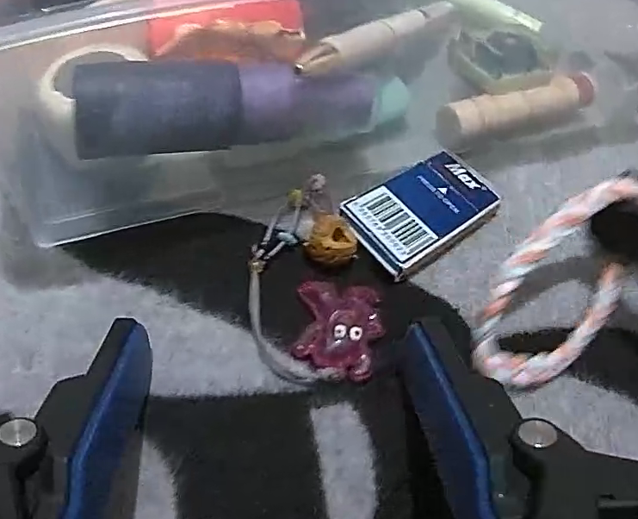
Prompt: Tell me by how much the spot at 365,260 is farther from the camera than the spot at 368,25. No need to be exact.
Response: About 3 cm.

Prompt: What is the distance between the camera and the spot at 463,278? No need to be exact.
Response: About 15 cm.

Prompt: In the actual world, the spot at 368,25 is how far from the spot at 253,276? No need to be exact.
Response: About 7 cm.

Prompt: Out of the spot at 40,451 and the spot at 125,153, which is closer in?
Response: The spot at 40,451.

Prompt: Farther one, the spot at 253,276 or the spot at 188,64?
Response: The spot at 253,276.

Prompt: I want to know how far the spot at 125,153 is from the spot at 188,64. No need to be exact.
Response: About 3 cm.

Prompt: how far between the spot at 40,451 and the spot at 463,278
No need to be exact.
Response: About 12 cm.

